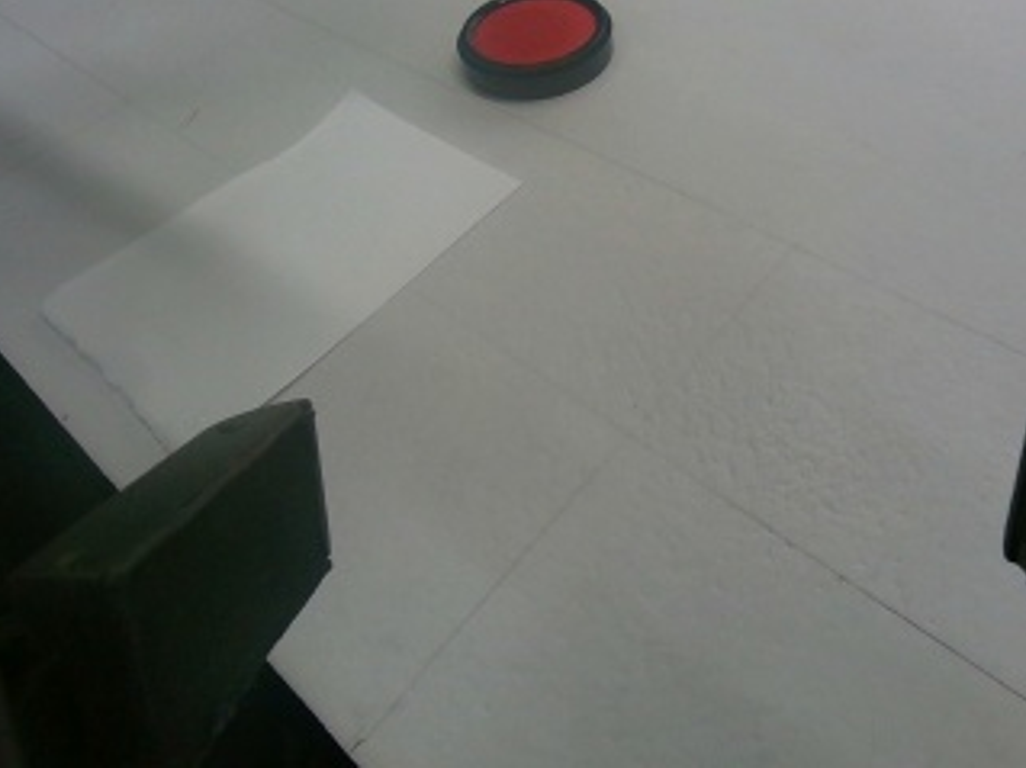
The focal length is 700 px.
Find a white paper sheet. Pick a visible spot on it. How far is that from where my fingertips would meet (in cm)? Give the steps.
Where the fingertips would meet: at (654, 435), depth ~ 11.2 cm
White paper sheet: at (217, 310), depth ~ 24.8 cm
Ahead = object depth - fingertip depth = 24.8 - 11.2 = 13.6 cm
Right of the fingertips ~ -14.5 cm
Down from the fingertips ~ -3.5 cm
Distance = sqrt(ahead**2 + right**2 + down**2) = sqrt(13.6**2 + (-14.5)**2 + (-3.5)**2) = 20.2 cm
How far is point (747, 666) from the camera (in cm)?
17.0
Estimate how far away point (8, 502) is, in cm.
21.5
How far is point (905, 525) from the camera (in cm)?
18.5
